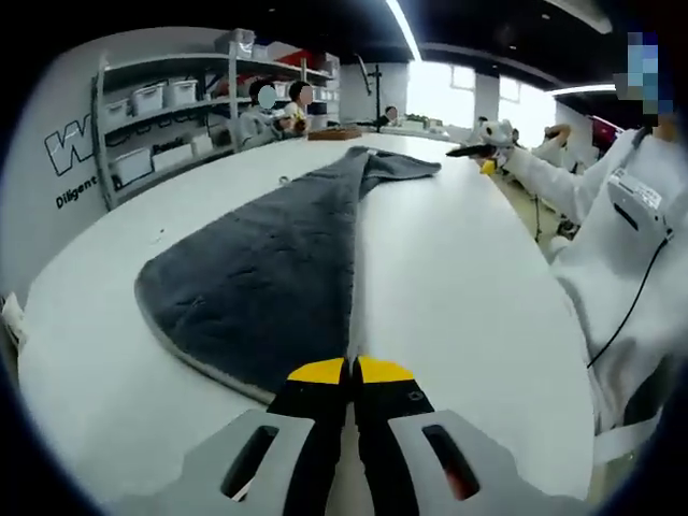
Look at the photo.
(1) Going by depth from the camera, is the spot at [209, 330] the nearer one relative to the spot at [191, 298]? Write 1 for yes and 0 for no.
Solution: 1
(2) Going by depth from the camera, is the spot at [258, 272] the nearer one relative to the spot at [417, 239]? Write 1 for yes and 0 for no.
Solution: 1
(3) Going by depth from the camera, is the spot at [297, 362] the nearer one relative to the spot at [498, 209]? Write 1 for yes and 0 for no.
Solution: 1
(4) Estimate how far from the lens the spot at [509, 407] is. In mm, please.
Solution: 96 mm
